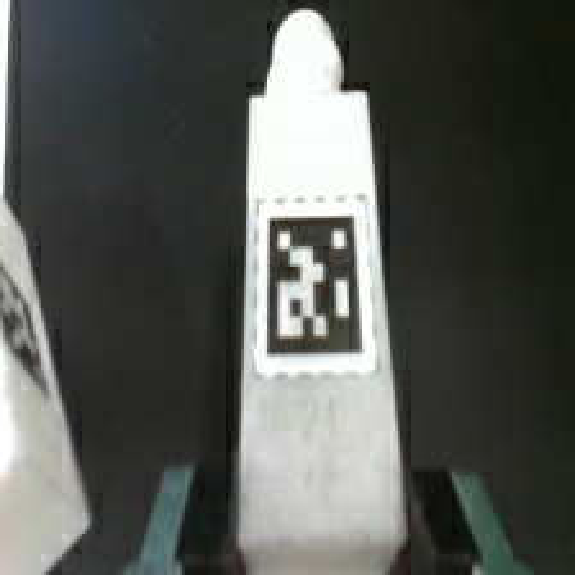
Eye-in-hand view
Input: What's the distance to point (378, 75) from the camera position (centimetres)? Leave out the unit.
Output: 14.6
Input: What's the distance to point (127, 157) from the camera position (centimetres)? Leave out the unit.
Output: 13.6
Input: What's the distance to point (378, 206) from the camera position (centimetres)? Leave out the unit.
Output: 12.8
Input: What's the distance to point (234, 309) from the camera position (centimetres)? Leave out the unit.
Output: 11.8
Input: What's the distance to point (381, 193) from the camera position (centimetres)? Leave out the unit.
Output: 13.0
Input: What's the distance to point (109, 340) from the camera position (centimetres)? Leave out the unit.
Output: 11.6
